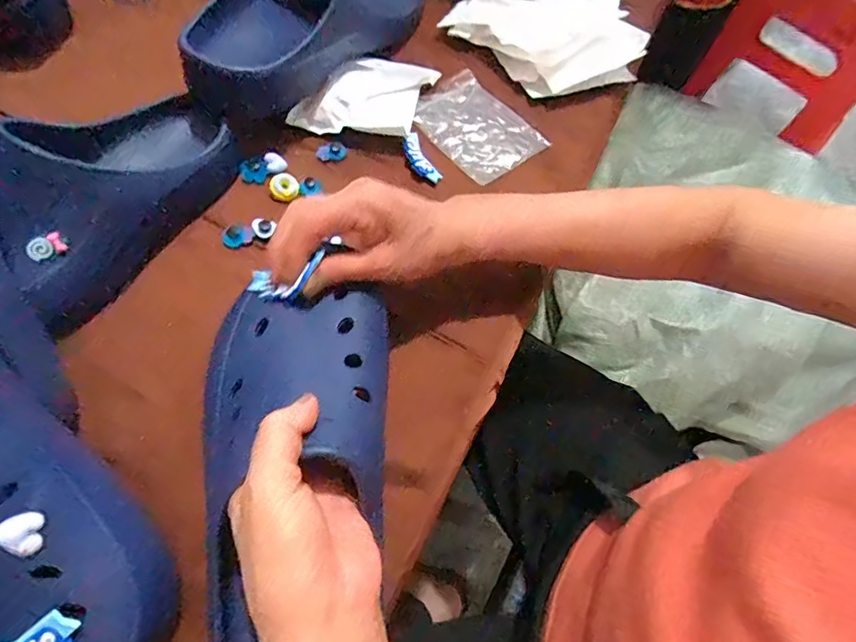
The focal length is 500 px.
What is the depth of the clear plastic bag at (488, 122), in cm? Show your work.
Opposite edges: (431, 88), (517, 166)
Actual size ≈ 10.9 cm
Size in pixels = √((517 - 431)² + (166 - 88)²) = 116 px
Distance = focal length × actual size / size in pixels = 500 × 10.9 / 116 = 47.0 cm
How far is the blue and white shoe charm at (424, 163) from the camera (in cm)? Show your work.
Opposite edges: (405, 135), (436, 185)
Actual size ≈ 5.4 cm
Size in pixels = √((436 - 405)² + (185 - 135)²) = 59 px
Distance = focal length × actual size / size in pixels = 500 × 5.4 / 59 = 45.8 cm
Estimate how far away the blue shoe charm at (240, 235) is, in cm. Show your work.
Opposite edges: (221, 236), (254, 236)
Actual size ≈ 2.7 cm
Size in pixels = 254 - 221 = 33 px
Distance = focal length × actual size / size in pixels = 500 × 2.7 / 33 = 40.9 cm
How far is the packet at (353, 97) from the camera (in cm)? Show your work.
Opposite edges: (285, 122), (440, 73)
Actual size ≈ 15.3 cm
Size in pixels = √((440 - 285)² + (122 - 73)²) = 163 px
Distance = focal length × actual size / size in pixels = 500 × 15.3 / 163 = 46.9 cm
